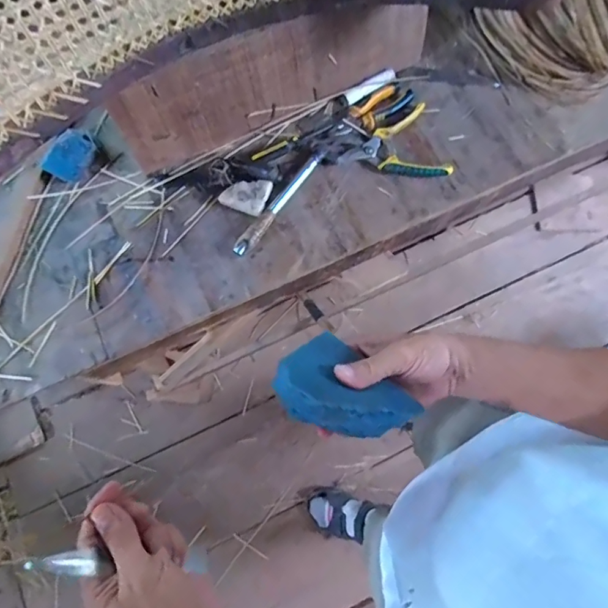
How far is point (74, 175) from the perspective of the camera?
68.1cm

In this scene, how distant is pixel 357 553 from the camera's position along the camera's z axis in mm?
1212

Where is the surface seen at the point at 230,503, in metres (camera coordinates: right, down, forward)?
(-0.208, 0.561, 1.242)

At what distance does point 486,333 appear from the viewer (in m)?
1.32

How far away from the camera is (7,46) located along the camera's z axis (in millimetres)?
454

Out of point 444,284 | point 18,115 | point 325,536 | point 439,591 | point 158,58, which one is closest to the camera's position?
point 439,591

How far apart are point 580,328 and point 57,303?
140.4 cm

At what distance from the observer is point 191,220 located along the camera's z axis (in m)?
0.69

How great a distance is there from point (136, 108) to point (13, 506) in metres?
1.18

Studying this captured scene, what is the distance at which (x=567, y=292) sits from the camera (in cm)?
136.6

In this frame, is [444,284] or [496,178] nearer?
[496,178]

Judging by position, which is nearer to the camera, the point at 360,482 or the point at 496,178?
the point at 496,178

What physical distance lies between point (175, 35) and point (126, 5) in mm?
73

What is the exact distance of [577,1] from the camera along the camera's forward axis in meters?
0.62

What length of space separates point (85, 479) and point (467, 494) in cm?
118.5

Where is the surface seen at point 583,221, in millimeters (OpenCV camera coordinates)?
(889, -264, 1383)

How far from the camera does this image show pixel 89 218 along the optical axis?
2.267 feet

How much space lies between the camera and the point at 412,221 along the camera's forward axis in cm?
70.2

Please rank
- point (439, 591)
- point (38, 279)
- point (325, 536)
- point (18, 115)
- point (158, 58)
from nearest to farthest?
point (439, 591) → point (18, 115) → point (158, 58) → point (38, 279) → point (325, 536)

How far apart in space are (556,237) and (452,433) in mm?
970

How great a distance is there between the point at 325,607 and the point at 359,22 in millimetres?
1355

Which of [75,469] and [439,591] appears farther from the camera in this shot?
[75,469]

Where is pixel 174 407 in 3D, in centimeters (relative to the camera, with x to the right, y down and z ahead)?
(-37.5, 29.7, 126.7)
